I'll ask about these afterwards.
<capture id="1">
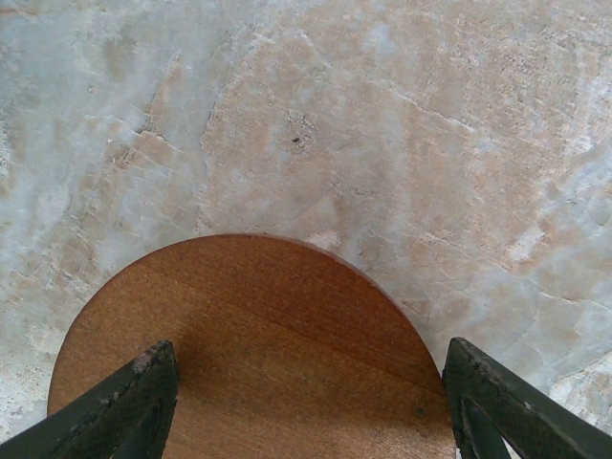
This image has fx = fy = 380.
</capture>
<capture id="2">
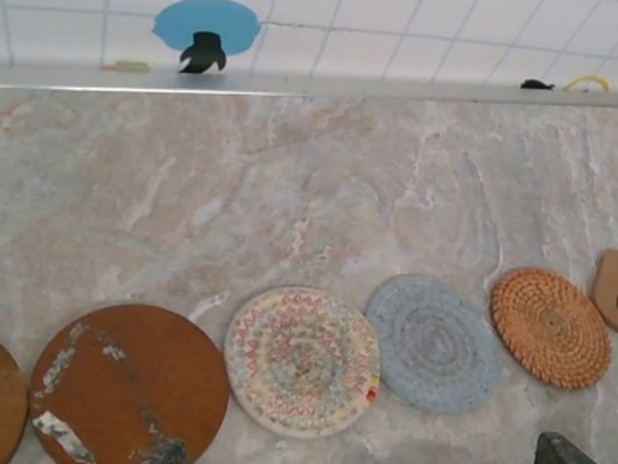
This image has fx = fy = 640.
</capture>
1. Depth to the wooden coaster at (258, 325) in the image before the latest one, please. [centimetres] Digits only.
9.6
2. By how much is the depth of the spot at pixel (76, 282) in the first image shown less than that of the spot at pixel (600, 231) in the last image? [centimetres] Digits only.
47.2
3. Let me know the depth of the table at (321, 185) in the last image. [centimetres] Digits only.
52.0
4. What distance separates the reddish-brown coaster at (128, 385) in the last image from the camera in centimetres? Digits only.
37.0
